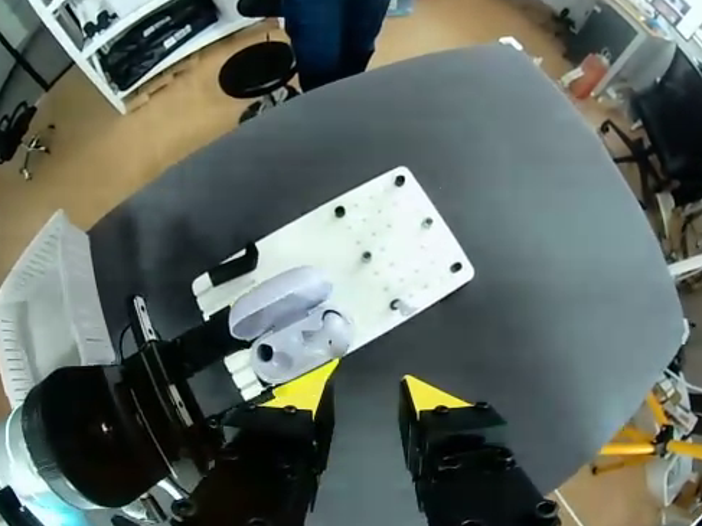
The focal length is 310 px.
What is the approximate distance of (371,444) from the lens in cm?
29.6

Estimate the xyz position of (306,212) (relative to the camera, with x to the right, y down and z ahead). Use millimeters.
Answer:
(-53, -60, 356)

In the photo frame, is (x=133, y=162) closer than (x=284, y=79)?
No

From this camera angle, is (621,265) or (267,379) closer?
(267,379)

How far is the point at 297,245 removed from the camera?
340mm

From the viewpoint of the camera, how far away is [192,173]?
37.8cm

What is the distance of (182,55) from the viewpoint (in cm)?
129.8

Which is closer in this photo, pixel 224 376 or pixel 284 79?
pixel 224 376

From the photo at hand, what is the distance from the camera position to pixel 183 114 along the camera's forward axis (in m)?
1.33

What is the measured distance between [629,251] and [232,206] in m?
0.59

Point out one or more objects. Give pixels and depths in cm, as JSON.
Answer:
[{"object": "case", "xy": [291, 332], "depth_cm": 12.9}]

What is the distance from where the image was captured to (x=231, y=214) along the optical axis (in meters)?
0.36

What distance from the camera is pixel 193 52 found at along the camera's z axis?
1398 mm

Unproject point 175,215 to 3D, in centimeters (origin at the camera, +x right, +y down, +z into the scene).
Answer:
(-24.1, -6.6, 36.4)

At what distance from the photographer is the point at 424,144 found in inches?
14.65

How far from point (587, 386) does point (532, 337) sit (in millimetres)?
125

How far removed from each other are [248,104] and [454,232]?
138.7 centimetres

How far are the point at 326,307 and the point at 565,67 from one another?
2384 millimetres
